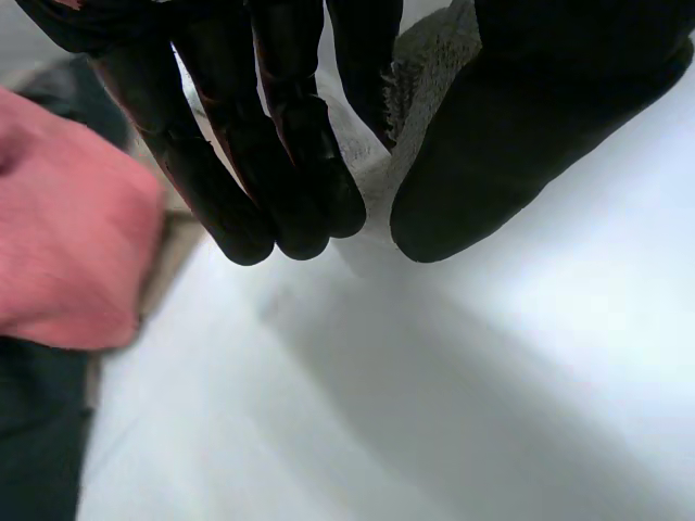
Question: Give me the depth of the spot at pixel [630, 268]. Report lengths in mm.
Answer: 210 mm

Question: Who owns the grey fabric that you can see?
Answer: I can't tell who owns it from a photo.

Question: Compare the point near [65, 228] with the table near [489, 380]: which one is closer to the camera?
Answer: The table

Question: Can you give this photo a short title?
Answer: Black robot hand above a white surface

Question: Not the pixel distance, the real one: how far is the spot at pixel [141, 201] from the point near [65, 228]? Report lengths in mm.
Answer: 50 mm

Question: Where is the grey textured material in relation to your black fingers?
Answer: It is between my black thumb and the other fingers.

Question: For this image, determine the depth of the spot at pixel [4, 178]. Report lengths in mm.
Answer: 321 mm

